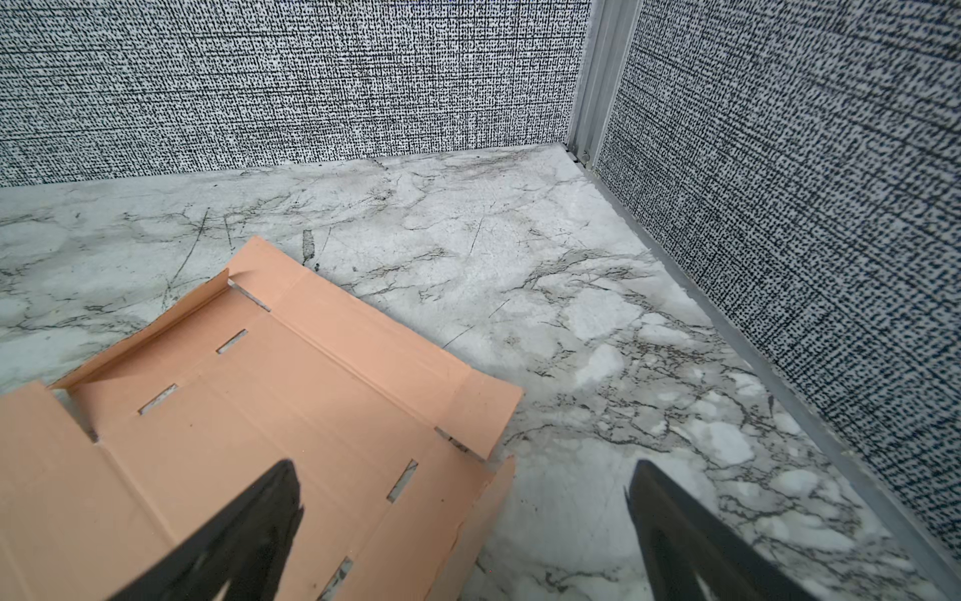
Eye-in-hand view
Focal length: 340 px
How far would my fingertips travel in a straight line to get to the box @ <272, 370>? [m] Leave out the unit.
Answer:
0.164
